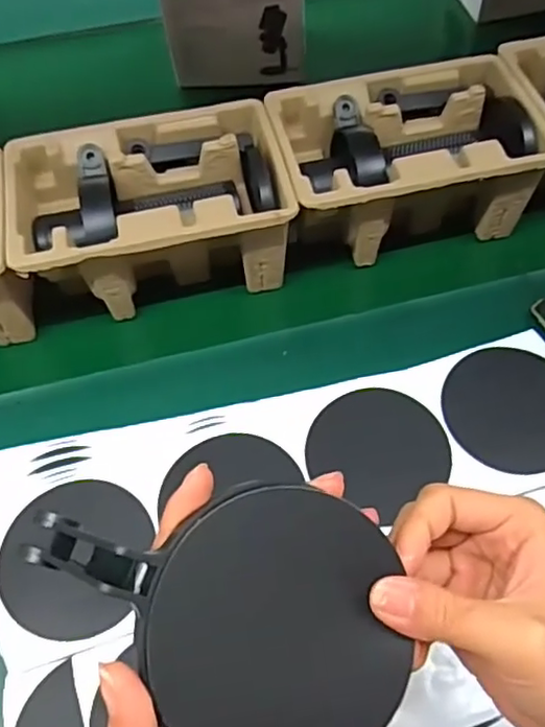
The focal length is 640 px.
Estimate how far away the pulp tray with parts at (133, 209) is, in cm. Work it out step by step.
Edge pixels: (6, 242), (294, 192)
Physical size ≈ 25.8 cm
Size in pixels = √((294 − 6)² + (242 − 192)²) = 292 px
Depth = focal length × physical size / size in pixels = 640 × 25.8 / 292 = 56.5 cm
